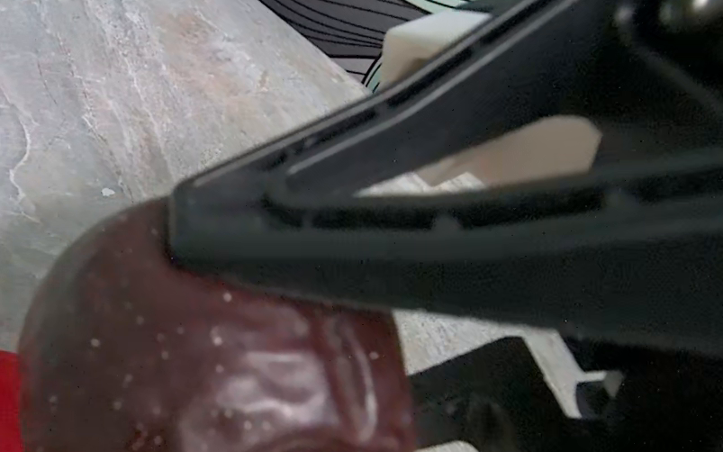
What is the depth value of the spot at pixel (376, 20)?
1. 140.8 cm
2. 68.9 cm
2

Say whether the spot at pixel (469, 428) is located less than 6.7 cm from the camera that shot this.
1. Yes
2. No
2

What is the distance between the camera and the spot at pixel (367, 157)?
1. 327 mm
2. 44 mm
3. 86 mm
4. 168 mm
3

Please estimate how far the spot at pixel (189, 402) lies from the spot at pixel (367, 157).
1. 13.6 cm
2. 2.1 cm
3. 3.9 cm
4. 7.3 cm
3

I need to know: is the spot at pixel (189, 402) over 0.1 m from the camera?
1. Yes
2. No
2

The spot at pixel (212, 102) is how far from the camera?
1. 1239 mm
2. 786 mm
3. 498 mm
3

